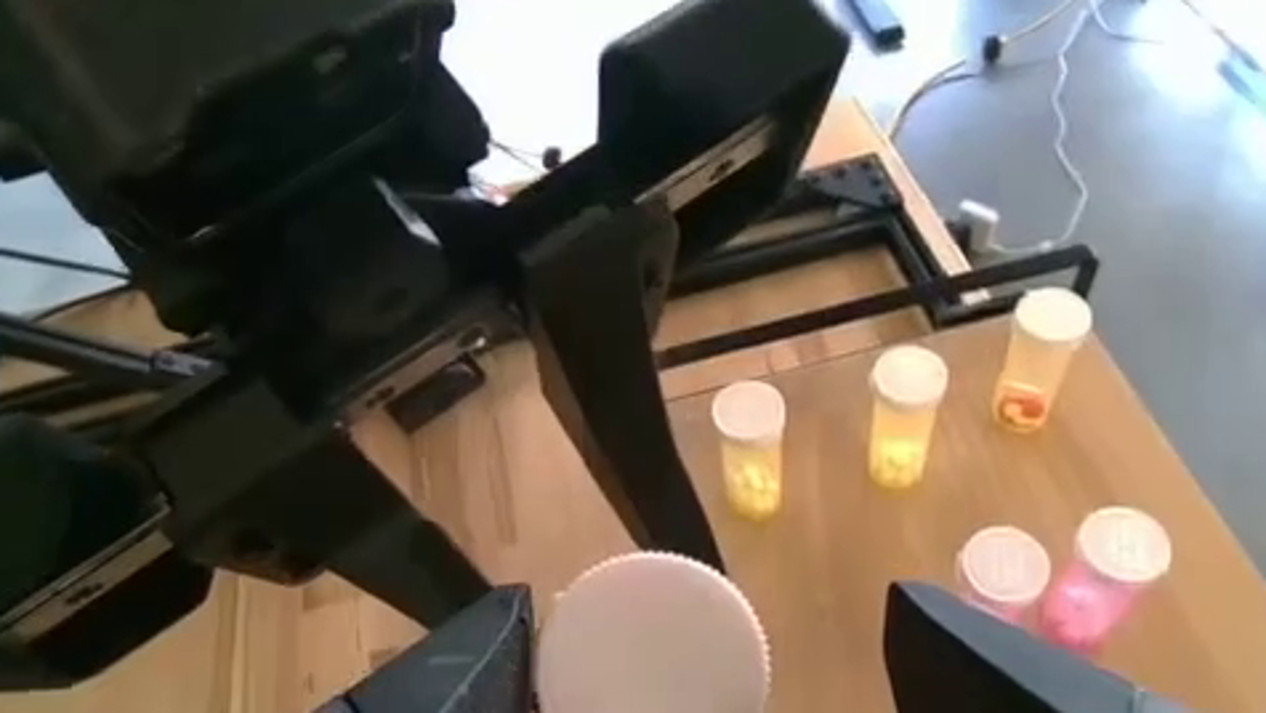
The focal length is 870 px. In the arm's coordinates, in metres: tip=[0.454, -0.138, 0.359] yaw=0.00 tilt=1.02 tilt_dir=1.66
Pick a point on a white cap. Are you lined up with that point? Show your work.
White cap: pixel (652, 642)
Going straight down, the gripper lands at: (726, 614)
Gap right in the picture ≈ -0.008 m
Gap up in the picture ≈ -0.008 m
Picture right, in the arm's axes = (cos(yaw), sin(yaw)) = (cos(0.00), sin(0.00)) = (1.000, 0.000)
Picture up, in the arm's axes = (-sin(yaw), cos(yaw)) = (0.000, 1.000)
Move = gap right × picture right + gap up × picture up = -0.008 × (1.000, 0.000) + (-0.008) × (0.000, 1.000) = (-0.008, -0.008) m
Goal = tip + move = (0.454, -0.138) + (-0.008, -0.008) = (0.446, -0.146) m
Length of the move = √((-0.008)² + (-0.008)²) = 0.011 m
Lined up (within 0.02 m)? 0.011 < 0.02, so yes
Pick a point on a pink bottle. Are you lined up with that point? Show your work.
Pink bottle: pixel (1118, 562)
Going straight down, the gripper lands at: (726, 614)
Gap right in the picture ≈ 0.115 m
Gap up in the picture ≈ 0.085 m
Picture right, in the arm's axes = (cos(yaw), sin(yaw)) = (cos(0.00), sin(0.00)) = (1.000, 0.000)
Picture up, in the arm's axes = (-sin(yaw), cos(yaw)) = (0.000, 1.000)
Move = gap right × picture right + gap up × picture up = 0.115 × (1.000, 0.000) + 0.085 × (0.000, 1.000) = (0.115, 0.085) m
Goal = tip + move = (0.454, -0.138) + (0.115, 0.085) = (0.569, -0.053) m
Length of the move = √(0.115² + 0.085²) = 0.143 m
Lined up (within 0.02 m)? 0.143 ≥ 0.02, so no
